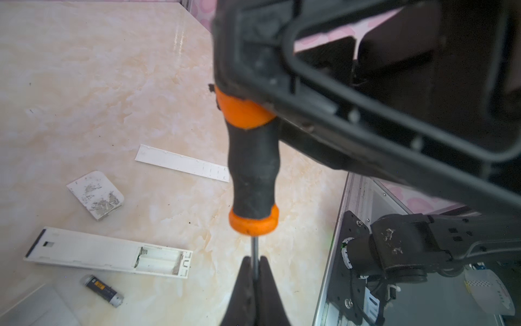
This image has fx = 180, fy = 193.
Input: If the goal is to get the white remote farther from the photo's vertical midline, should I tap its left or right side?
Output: right
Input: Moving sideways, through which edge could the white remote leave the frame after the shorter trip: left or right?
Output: left
